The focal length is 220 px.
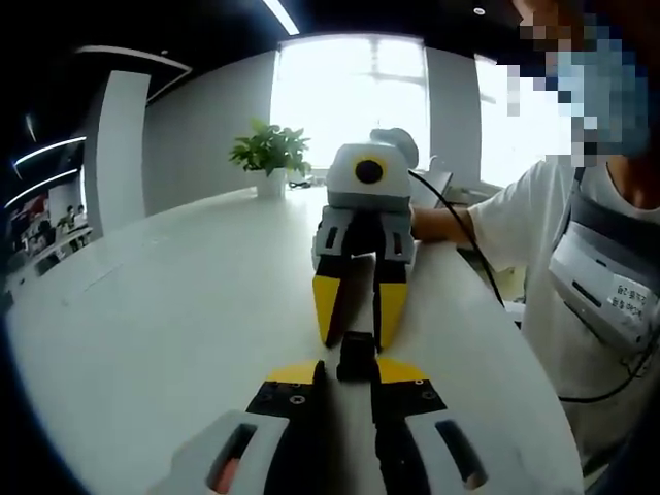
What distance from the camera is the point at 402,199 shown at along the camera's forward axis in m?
0.18

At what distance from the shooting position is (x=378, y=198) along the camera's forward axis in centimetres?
18.3

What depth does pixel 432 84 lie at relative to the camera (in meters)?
1.65

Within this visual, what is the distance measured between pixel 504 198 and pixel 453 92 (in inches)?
96.37

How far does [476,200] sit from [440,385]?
242.8cm

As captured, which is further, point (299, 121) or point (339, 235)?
point (299, 121)

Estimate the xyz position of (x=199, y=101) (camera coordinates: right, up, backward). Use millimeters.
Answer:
(-1829, 2060, -1832)

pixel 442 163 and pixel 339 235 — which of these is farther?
pixel 442 163

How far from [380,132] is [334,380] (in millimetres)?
209

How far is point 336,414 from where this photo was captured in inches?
3.62

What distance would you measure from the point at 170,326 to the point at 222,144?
274.0cm

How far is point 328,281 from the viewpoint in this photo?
0.514 ft

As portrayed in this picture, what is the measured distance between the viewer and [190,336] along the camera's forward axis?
0.13 metres

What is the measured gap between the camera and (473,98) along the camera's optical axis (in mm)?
1608

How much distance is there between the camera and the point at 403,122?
1.95 metres

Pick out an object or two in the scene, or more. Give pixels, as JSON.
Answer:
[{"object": "smooth white table", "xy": [154, 308]}, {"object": "black cable", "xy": [472, 239]}, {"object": "labelled grey chest pack", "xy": [606, 278]}]

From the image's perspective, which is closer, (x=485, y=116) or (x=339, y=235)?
(x=339, y=235)

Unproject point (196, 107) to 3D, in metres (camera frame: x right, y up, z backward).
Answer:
(-1.875, 1.986, -1.865)
